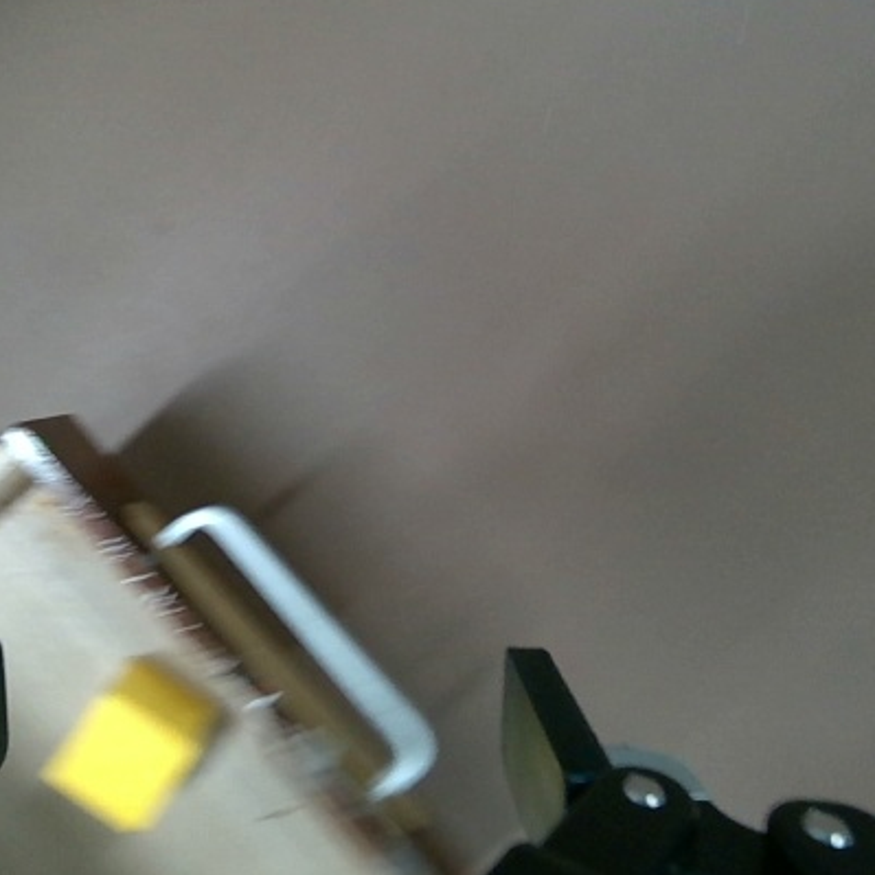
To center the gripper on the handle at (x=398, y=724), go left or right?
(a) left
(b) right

(b) right

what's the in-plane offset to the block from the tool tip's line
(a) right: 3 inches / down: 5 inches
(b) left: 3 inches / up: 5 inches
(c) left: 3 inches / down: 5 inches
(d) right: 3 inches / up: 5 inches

(c) left: 3 inches / down: 5 inches

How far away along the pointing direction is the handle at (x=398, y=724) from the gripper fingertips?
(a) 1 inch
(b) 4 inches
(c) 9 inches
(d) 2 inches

(c) 9 inches

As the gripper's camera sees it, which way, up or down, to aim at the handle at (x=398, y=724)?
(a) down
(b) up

(a) down

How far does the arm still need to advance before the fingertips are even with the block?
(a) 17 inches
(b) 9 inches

(b) 9 inches

